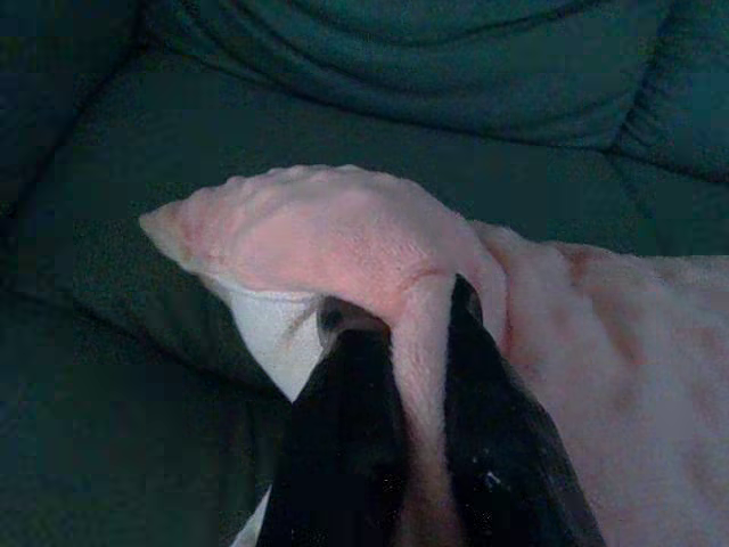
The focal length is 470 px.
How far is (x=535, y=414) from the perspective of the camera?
63mm

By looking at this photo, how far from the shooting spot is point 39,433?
218mm

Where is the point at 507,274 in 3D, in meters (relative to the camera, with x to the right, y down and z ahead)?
(0.036, 0.000, 0.122)

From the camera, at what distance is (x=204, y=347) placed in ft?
0.877

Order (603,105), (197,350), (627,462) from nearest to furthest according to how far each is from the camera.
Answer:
1. (627,462)
2. (197,350)
3. (603,105)

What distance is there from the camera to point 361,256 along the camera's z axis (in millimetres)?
81

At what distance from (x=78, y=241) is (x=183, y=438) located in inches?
5.43

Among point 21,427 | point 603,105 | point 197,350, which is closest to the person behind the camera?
point 21,427

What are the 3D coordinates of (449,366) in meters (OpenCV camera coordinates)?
(0.011, 0.013, 0.065)

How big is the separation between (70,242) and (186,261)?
0.138 m

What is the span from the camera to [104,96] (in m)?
0.356

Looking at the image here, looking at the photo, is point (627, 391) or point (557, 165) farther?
point (557, 165)

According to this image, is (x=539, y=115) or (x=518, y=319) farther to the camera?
(x=539, y=115)

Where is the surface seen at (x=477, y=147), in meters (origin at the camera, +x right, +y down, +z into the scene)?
(0.110, -0.130, 0.475)

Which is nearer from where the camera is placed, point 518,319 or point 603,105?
point 518,319

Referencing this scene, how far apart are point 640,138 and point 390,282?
0.580m

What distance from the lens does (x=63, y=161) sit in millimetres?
312

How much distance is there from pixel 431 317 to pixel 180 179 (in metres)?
0.311

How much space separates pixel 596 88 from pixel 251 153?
354mm

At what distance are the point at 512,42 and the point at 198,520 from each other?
1.434 feet

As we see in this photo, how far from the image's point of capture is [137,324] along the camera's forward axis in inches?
10.27

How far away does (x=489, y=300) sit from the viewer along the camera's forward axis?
0.341 ft

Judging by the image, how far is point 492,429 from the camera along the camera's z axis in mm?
59
